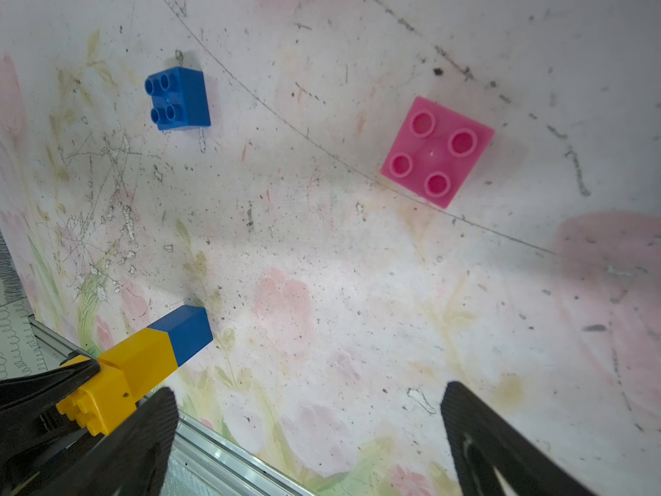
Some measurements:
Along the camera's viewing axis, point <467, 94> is 12.2 centimeters out.
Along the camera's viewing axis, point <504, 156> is 12.3 centimeters out.
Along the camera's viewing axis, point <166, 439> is 8.7 centimeters out.
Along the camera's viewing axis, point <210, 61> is 16.9 centimeters out.
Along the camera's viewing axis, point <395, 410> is 18.7 centimeters out.
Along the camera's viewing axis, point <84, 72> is 22.7 centimeters out.
